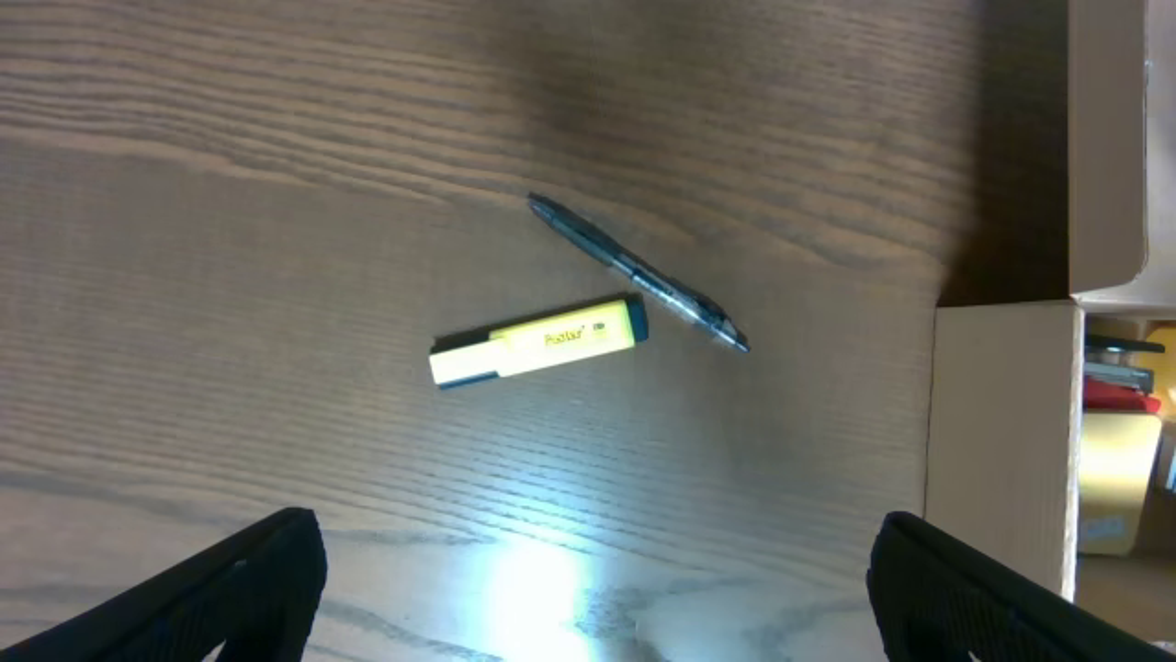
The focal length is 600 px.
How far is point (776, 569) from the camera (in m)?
0.335
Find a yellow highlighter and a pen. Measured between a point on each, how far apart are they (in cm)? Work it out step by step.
Yellow highlighter: at (598, 330), depth ≈ 31.7 cm
Pen: at (695, 309), depth ≈ 32.3 cm
Difference across the image ≈ 5.4 cm
Depth difference = 32.3 − 31.7 = 0.6 cm
Straight-line distance = √(difference across the image² + depth difference²) = √(5.4² + 0.6²) = 5.4 cm
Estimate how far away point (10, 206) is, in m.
0.330
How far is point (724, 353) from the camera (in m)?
0.332
